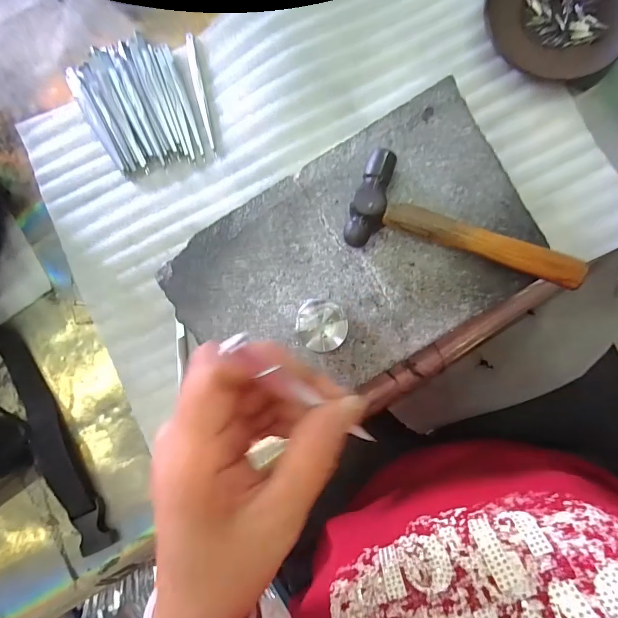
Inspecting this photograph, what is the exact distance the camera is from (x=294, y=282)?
0.266 metres

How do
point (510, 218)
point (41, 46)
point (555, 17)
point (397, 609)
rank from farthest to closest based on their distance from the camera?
point (41, 46)
point (555, 17)
point (510, 218)
point (397, 609)

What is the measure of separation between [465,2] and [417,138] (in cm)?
14.9

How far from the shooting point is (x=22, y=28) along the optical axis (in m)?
0.350

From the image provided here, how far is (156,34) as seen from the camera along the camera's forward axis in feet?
1.100

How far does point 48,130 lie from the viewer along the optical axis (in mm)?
341

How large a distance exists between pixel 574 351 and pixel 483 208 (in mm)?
217

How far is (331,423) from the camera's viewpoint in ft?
0.494

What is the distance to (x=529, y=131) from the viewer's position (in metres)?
0.314

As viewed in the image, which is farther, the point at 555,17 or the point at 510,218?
the point at 555,17

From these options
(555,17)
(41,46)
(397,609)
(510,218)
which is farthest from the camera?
(41,46)

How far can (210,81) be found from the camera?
0.330 m

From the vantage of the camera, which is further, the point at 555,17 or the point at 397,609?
the point at 555,17

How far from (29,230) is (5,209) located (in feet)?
0.096

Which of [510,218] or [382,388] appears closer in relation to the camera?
[510,218]

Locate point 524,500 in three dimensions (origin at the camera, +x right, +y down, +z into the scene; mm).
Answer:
(126, 112, 223)

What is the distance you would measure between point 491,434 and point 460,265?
0.919 feet

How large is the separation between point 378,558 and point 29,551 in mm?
311

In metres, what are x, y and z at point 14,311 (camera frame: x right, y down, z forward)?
(-0.259, 0.003, 0.335)

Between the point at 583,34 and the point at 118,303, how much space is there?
0.450 m

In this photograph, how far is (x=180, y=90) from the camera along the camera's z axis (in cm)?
33.0

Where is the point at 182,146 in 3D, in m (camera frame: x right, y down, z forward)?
(-0.109, -0.140, 0.328)

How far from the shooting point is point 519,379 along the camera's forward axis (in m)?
0.362
